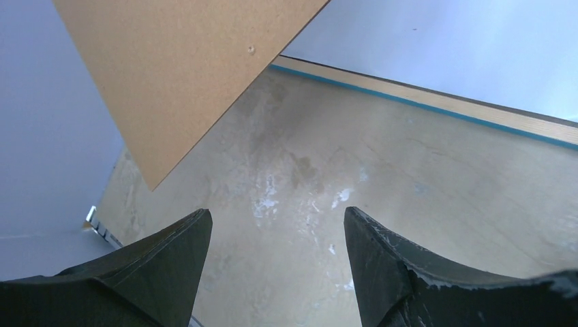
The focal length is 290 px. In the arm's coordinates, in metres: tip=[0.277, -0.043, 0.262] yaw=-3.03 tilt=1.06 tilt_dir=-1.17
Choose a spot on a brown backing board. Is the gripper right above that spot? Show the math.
Brown backing board: at (540, 125)
Where the gripper would land: (374, 215)
Error right in the picture: about 0.172 m
Error up in the picture: about 0.091 m
Picture right, in the arm's axes = (cos(yaw), sin(yaw)) = (cos(-3.03), sin(-3.03)) = (-0.994, -0.111)
Picture up, in the arm's axes = (-sin(yaw), cos(yaw)) = (0.111, -0.994)
Move = error right * picture right + error up * picture up = 0.172 * (-0.994, -0.111) + 0.091 * (0.111, -0.994) = (-0.161, -0.110) m
Target = tip + move = (0.277, -0.043) + (-0.161, -0.110) = (0.116, -0.153) m
Distance to move = sqrt((-0.161)^2 + (-0.110)^2) = 0.195 m
Lined up (within 0.02 m)? 0.195 >= 0.02, so no
